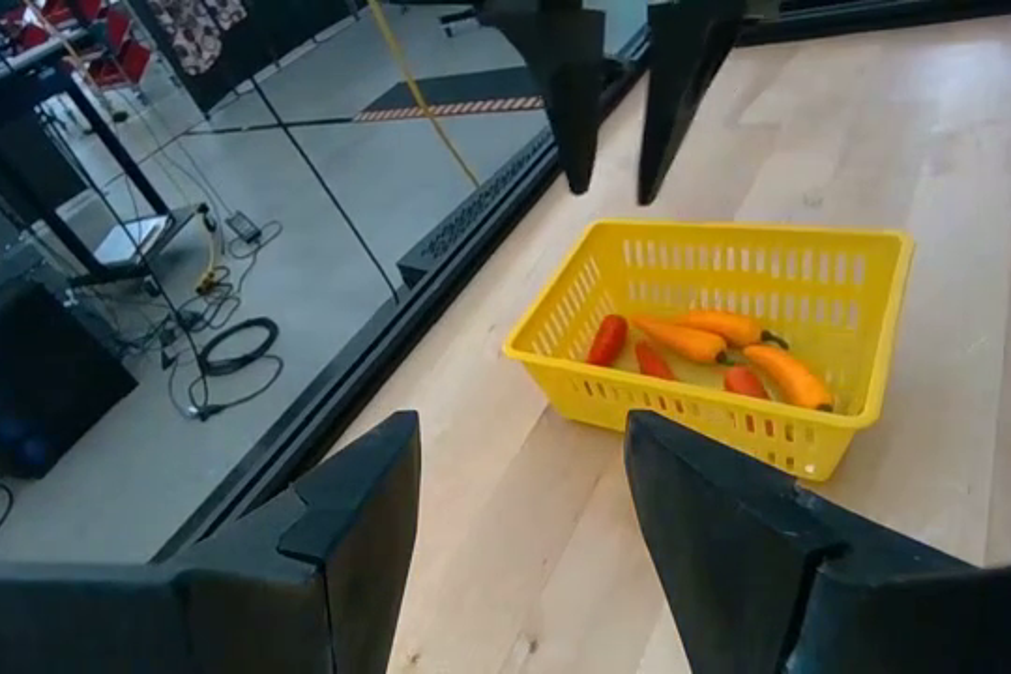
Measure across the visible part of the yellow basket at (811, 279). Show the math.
True size ~ 15.1 cm
Edges: (542, 293), (890, 363)
Size in the image = sqrt((890 - 542)**2 + (363 - 293)**2) = 355 px
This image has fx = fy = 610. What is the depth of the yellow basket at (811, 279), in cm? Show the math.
Distance = focal length * true size / size in the image = 610 * 15.1 / 355 = 25.9 cm
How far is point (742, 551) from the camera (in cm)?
7.0
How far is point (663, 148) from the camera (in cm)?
22.0
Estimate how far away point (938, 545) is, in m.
0.216
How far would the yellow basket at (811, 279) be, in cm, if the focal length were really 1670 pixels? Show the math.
Distance = focal length * true size / size in the image = 1670 * 15.1 / 355 = 71.0 cm
